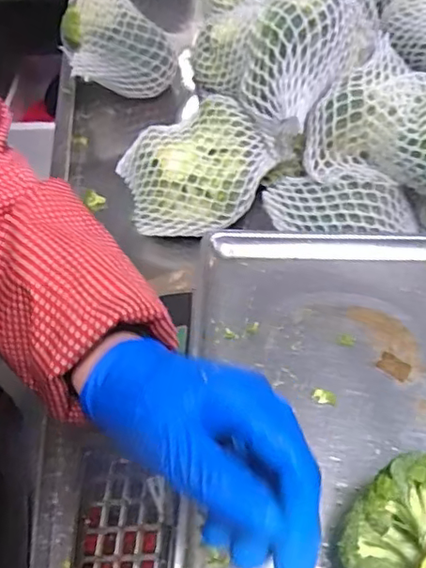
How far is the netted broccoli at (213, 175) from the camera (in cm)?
62.8
